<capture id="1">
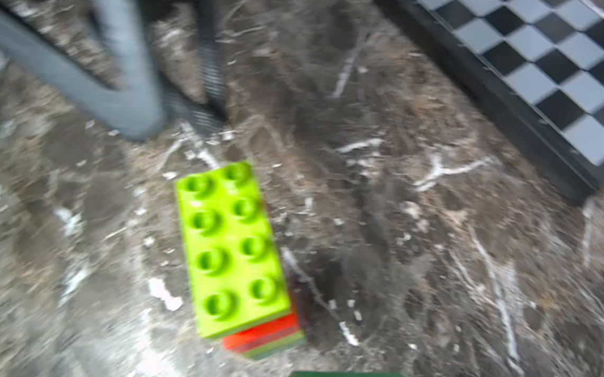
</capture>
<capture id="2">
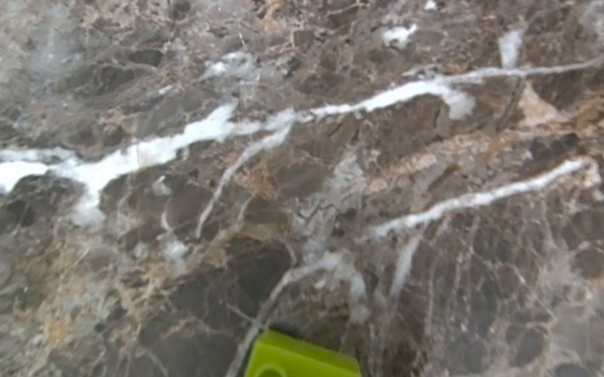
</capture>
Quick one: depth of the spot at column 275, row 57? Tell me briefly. Roughly 5.4 in.
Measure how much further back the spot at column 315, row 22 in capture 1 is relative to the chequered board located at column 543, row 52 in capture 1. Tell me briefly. Roughly 3.3 in.
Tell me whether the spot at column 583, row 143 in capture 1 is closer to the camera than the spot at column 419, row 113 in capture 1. Yes.
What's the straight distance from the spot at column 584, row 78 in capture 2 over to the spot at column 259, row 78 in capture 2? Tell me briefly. They're about 4.8 in apart.
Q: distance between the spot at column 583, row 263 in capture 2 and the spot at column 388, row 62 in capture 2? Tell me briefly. roughly 3.9 in
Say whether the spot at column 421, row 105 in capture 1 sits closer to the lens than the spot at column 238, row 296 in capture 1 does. No.
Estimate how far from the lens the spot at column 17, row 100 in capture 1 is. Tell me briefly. Looks like 14.3 in.
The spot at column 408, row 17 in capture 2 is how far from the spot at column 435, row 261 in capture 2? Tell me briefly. Roughly 3.4 in in a straight line.
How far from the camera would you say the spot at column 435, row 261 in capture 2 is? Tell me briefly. About 4.7 in.
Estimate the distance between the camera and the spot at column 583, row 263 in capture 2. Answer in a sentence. The camera is 4.5 in from the spot at column 583, row 263 in capture 2.
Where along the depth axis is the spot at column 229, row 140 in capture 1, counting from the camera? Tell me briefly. Estimated at 12.6 in.
